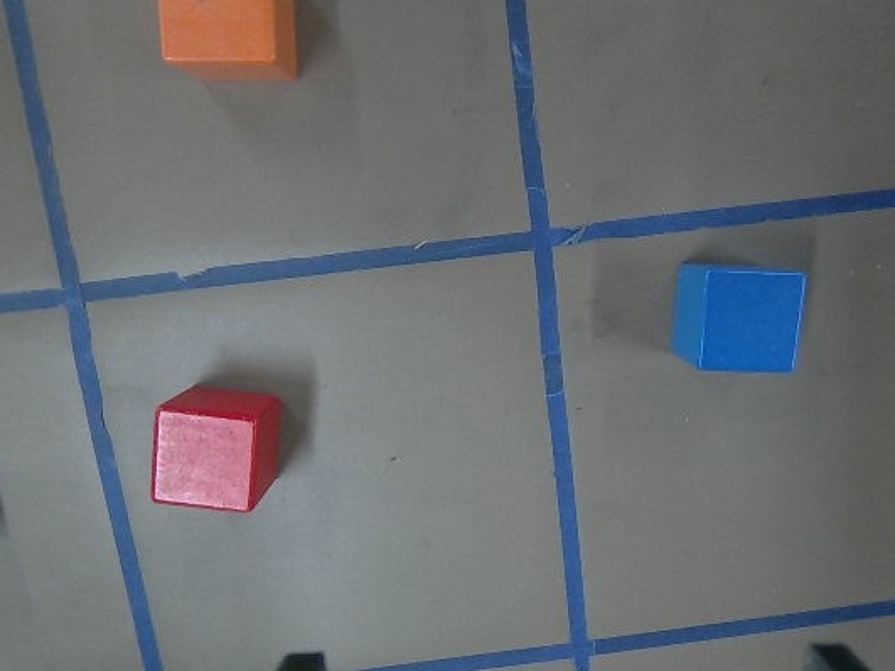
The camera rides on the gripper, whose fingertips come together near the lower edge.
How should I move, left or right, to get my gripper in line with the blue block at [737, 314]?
I'm going with right.
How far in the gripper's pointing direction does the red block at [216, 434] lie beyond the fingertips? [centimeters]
21.4 cm from the fingertips.
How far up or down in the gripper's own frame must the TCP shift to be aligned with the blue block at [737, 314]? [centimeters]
Go 6.6 cm up.
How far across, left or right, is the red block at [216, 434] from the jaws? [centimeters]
14.8 cm to the left, roughly.
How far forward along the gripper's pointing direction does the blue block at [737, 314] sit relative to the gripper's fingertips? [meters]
0.223 m from the fingertips.
